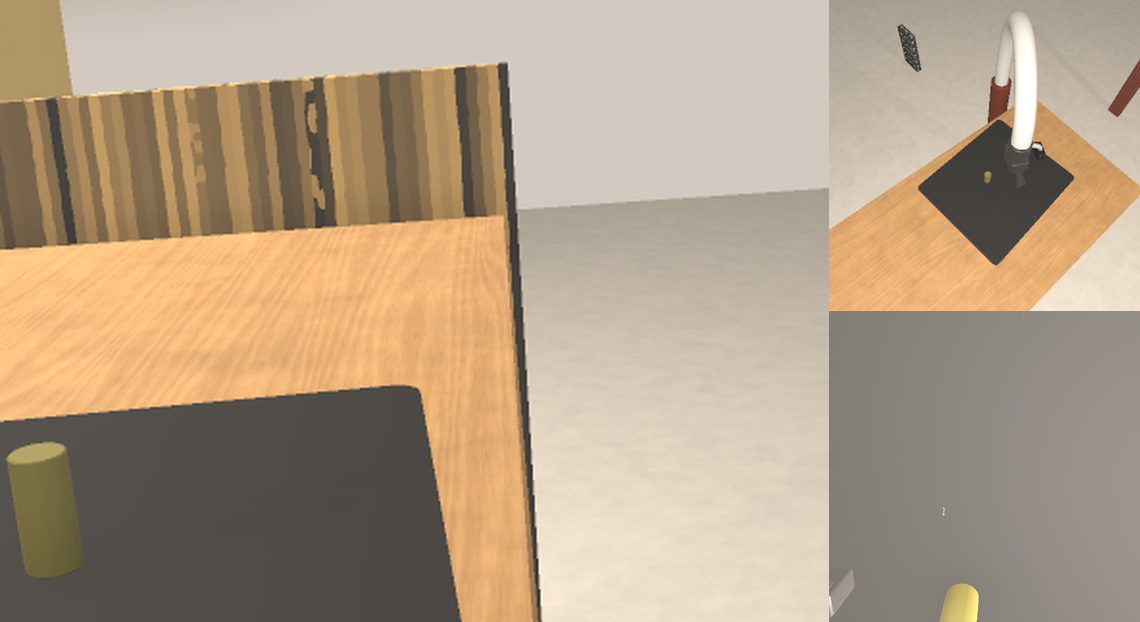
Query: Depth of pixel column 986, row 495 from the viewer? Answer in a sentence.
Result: The picture puts pixel column 986, row 495 at a depth of 0.191 metres.
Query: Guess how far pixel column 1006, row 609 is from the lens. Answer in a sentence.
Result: The picture puts pixel column 1006, row 609 at a depth of 0.213 metres.
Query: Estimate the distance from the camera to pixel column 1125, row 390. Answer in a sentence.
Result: Measured from the camera, pixel column 1125, row 390 is 0.171 metres away.
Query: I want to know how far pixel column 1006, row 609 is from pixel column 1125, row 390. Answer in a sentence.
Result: Measured point to point, pixel column 1006, row 609 and pixel column 1125, row 390 are 0.165 metres apart.
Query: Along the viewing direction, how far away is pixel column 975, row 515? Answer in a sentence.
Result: In camera coordinates, pixel column 975, row 515 has a depth of 0.195 metres.
